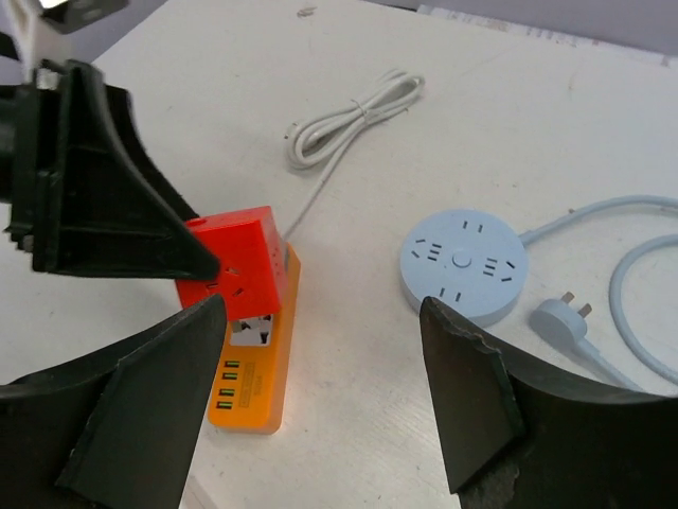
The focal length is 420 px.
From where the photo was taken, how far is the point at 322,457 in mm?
308

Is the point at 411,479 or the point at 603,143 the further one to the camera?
the point at 603,143

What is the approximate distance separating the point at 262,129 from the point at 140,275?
1.052 feet

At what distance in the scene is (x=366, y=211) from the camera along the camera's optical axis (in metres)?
0.410

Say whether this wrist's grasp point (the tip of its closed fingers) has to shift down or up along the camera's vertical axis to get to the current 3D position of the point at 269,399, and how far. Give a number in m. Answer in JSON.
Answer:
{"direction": "down", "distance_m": 0.086}

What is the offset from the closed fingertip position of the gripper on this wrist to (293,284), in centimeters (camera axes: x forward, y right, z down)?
(22.4, -3.4, 0.5)

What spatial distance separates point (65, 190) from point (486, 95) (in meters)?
0.423

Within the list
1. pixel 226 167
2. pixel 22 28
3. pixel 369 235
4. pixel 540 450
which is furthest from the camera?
pixel 226 167

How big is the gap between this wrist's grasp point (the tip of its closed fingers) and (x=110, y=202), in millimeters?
132

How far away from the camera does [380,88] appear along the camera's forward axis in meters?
0.450

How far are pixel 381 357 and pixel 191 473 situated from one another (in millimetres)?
174

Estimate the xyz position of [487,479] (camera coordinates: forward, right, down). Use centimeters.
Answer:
(8.4, 3.0, 4.5)

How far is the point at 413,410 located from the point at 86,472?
27.3 cm

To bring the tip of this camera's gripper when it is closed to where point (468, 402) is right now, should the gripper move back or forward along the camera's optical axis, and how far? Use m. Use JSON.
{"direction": "back", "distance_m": 0.054}

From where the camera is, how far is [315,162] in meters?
0.429

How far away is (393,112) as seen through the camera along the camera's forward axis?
1.529ft

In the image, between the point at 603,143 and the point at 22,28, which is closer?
the point at 22,28

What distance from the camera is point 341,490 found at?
0.296 meters

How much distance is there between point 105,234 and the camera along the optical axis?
210 mm

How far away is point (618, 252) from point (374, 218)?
21.1 cm

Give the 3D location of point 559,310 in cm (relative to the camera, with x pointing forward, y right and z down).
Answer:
(29.7, 15.9, 3.6)

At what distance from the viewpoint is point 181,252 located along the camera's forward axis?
0.227 meters

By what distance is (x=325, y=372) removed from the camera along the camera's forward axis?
1.114ft

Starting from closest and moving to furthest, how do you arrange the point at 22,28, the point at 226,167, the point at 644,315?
the point at 22,28, the point at 644,315, the point at 226,167

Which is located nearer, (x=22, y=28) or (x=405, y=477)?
(x=22, y=28)

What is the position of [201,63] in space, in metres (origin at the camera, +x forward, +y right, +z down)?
(0.589, -0.197, -0.283)

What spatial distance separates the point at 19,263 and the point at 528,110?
0.585 m
